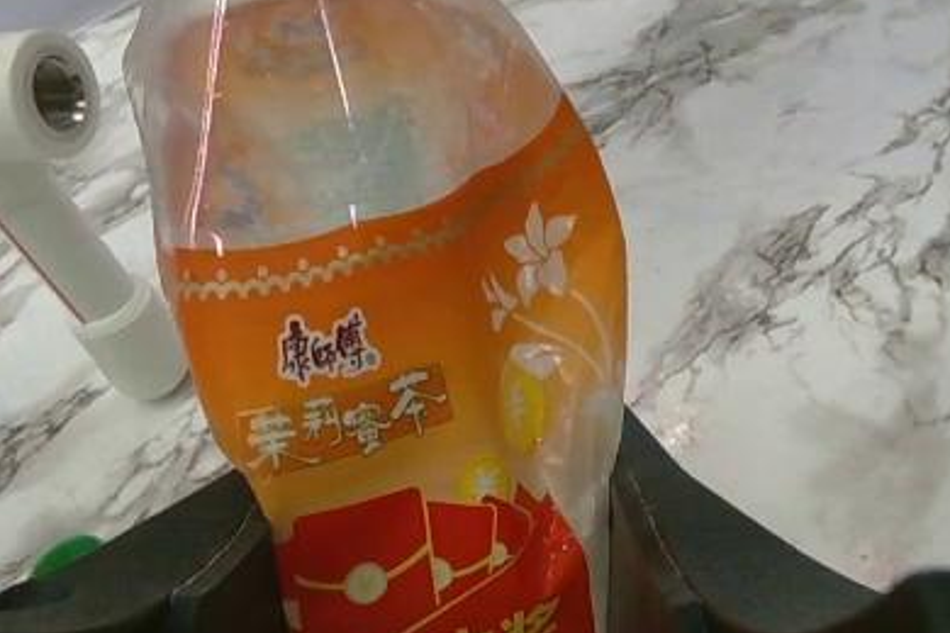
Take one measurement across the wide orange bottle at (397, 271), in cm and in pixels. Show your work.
Real size ≈ 5.5 cm
Opposite edges: (175, 312), (621, 230)
Apparent size = sqrt((621 - 175)^2 + (312 - 230)^2) = 453 px
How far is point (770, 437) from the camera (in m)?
0.321
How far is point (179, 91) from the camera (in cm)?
10.1
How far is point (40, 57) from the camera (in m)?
0.274
